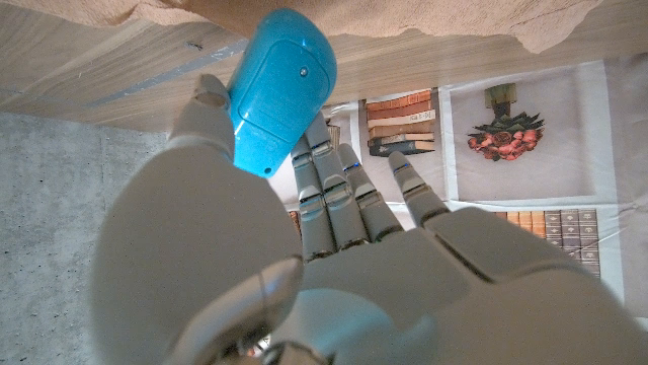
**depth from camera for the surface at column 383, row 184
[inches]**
18.0

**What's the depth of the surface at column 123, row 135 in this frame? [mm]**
722

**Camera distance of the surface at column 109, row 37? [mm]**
245

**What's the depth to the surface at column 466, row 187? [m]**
0.395

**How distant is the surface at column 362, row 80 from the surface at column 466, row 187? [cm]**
24.7

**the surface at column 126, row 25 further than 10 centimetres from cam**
Yes

